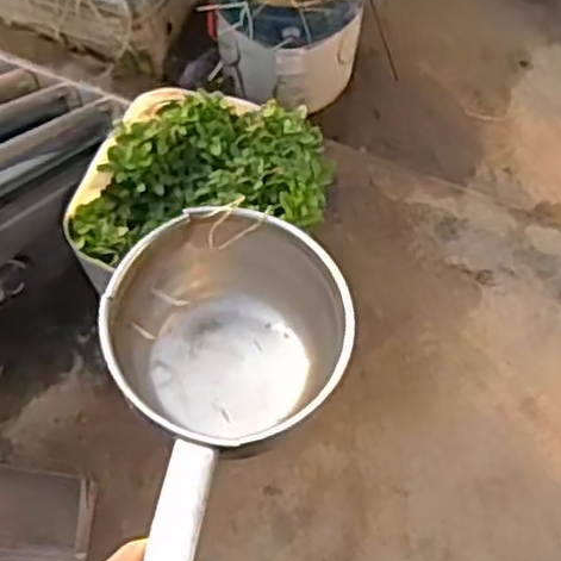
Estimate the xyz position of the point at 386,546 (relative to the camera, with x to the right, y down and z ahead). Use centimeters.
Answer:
(16.1, 40.3, 123.8)

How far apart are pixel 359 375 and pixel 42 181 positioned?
0.564 metres

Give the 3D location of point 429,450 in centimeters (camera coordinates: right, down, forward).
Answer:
(23.3, 26.7, 128.0)

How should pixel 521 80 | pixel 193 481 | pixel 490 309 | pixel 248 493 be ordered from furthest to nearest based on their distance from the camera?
1. pixel 521 80
2. pixel 490 309
3. pixel 248 493
4. pixel 193 481

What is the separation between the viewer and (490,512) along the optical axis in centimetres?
125.3

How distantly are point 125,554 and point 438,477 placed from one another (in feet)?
2.981

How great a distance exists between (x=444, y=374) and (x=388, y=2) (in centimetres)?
80.2

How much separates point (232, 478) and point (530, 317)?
1.820 feet

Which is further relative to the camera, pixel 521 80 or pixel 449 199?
pixel 521 80

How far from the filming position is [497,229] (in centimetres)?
142.2

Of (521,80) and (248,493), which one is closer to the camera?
(248,493)

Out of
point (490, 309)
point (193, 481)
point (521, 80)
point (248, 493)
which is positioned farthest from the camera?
point (521, 80)

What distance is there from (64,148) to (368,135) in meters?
0.618

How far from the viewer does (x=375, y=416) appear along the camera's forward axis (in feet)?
4.244

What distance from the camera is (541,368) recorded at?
4.359ft

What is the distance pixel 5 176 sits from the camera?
117.5cm

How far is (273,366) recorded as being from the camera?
59.7 cm

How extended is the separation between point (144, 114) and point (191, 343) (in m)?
0.593

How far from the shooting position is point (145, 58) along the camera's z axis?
5.061ft

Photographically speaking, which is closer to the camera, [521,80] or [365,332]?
[365,332]

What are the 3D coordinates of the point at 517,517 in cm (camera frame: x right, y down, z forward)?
(36.4, 36.4, 125.0)

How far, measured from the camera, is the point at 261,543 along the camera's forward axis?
1225mm

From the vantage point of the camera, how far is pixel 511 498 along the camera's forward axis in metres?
1.258
